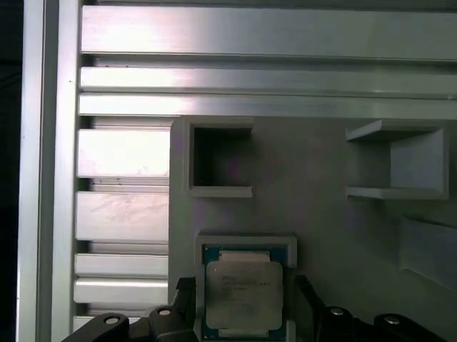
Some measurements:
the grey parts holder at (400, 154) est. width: 4.8 centimetres.
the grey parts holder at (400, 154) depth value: 16.1 centimetres.
